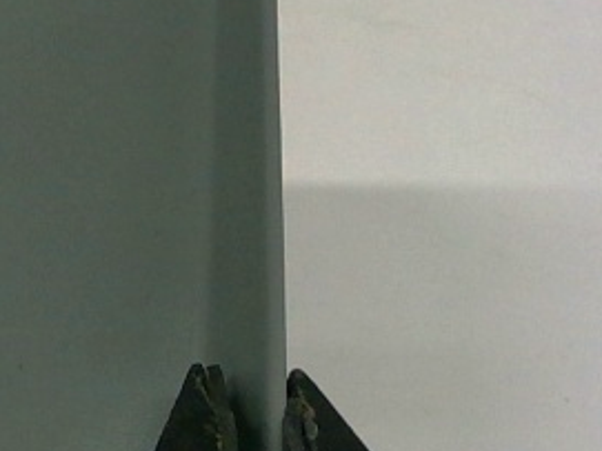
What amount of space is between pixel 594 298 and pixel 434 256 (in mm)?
45

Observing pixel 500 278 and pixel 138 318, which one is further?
pixel 500 278

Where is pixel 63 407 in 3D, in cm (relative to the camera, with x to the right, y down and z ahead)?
(-2.9, 2.2, 10.6)

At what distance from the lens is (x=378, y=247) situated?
278 mm

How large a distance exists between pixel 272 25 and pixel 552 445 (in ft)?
0.519

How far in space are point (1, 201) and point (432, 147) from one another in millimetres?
210

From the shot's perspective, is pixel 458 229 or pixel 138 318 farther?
pixel 458 229

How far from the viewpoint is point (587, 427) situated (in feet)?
0.796

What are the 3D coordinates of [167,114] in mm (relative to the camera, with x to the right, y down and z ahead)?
(-20, -16, 130)

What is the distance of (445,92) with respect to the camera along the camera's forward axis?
0.331 metres

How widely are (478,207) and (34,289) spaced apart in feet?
0.659

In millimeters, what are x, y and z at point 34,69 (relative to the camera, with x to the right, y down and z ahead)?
(-40, -24, 131)

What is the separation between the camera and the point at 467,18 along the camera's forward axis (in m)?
0.363

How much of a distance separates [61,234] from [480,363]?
161 millimetres

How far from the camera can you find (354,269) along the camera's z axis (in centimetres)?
27.1

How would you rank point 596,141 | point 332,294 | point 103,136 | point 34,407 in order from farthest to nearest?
point 596,141
point 332,294
point 103,136
point 34,407

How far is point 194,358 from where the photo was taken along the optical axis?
0.111 meters

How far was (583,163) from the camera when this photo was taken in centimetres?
30.9

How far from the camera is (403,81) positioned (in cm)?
33.5

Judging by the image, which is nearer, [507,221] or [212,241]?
[212,241]

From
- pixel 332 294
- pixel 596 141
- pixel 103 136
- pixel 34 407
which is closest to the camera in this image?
pixel 34 407

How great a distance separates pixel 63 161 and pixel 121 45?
23 millimetres

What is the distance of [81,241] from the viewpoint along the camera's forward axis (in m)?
0.118
